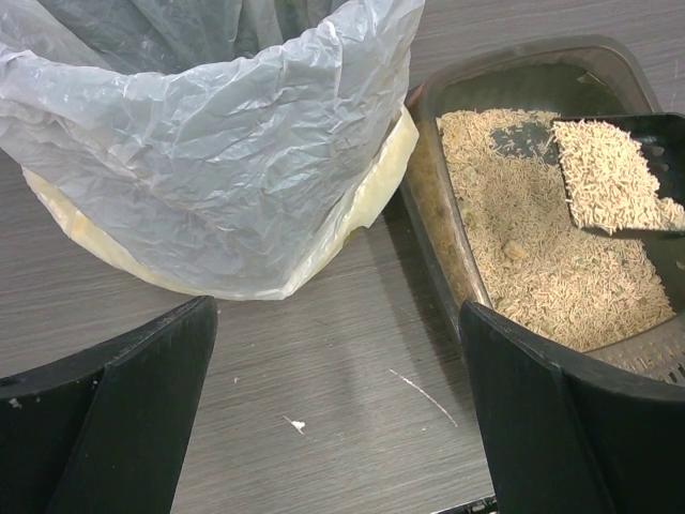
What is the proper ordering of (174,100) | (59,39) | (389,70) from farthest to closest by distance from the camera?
(59,39) > (389,70) > (174,100)

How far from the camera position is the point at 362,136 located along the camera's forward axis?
215 mm

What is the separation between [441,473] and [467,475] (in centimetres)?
2.3

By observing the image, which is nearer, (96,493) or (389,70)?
(96,493)

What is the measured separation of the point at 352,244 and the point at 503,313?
15.6 centimetres

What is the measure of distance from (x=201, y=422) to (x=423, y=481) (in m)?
0.201

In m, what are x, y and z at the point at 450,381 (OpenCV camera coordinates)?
(0.101, 0.114, 0.391)

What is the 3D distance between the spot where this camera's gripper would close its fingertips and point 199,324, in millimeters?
46

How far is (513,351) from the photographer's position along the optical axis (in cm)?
10.3

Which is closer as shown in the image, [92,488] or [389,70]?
[92,488]

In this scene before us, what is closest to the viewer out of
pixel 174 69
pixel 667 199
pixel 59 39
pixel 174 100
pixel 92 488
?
pixel 92 488

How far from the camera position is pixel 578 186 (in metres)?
0.301

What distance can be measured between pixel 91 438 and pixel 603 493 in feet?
0.299

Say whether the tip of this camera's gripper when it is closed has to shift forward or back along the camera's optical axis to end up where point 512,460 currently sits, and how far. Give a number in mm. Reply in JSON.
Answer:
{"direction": "back", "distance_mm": 46}

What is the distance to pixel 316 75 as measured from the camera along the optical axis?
6.41 inches

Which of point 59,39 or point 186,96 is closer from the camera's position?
point 186,96

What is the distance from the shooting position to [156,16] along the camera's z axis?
314 millimetres

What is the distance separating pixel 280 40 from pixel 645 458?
38.3cm

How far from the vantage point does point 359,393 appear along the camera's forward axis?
0.383 m

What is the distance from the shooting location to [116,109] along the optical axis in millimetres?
148

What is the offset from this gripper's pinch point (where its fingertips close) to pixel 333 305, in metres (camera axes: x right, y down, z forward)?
(-0.006, 0.028, 0.254)

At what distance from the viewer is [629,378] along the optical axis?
0.265 feet

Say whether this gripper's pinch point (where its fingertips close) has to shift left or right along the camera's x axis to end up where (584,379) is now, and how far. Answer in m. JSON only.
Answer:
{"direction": "right", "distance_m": 0.047}

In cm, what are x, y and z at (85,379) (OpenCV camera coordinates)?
(-4.6, 2.2, 7.5)

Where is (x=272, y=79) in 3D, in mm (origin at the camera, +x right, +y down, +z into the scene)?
(-26, -67, 156)

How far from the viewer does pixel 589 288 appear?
0.412m

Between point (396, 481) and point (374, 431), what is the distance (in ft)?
0.150
